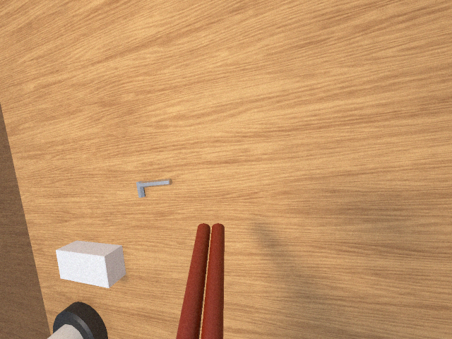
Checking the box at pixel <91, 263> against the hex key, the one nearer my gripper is the hex key.
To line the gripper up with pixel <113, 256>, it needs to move 5.3 inches left.
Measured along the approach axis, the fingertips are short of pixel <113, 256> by 2.3 inches.
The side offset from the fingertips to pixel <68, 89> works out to 8.0 inches left.
